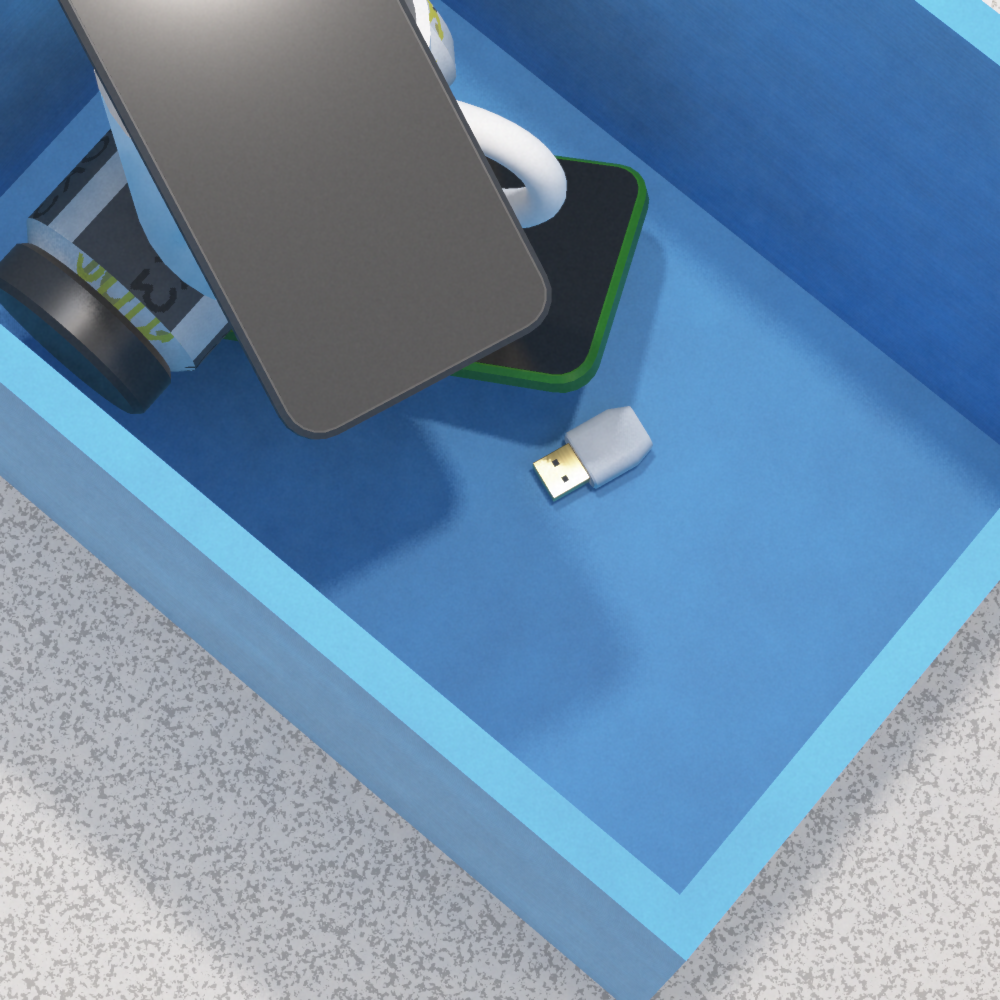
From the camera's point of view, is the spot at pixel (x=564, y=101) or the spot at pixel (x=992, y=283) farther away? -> spot at pixel (x=564, y=101)
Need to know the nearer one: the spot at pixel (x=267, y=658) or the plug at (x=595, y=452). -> spot at pixel (x=267, y=658)
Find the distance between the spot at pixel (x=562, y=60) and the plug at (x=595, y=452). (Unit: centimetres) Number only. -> 11.2
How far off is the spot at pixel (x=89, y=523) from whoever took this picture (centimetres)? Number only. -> 74.4
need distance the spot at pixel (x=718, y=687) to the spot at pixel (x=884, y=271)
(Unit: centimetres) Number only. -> 12.6
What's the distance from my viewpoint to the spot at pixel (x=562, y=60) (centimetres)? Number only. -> 82.5
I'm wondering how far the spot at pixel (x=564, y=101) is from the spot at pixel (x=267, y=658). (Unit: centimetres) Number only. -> 23.2
